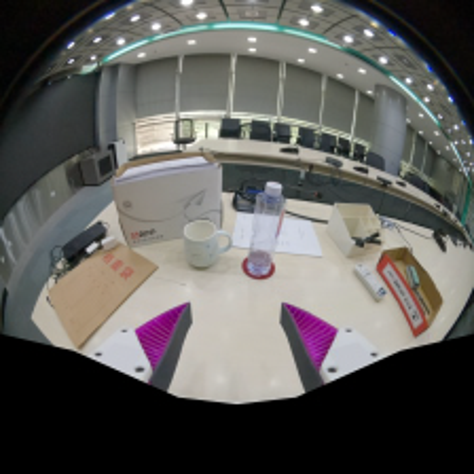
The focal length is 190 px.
From the viewpoint of the camera, is the bottle to the right or left of the matt cardboard box located at [155, 197]?
Right.

Does the width of the bottle fall short of 20mm? True or false?
False.

For the cup located at [206, 248] to reach the location of the bottle located at [269, 210], what distances along the camera's left/right, up/down and forward/back are needed?
Right by 137mm; up by 79mm; back by 79mm.

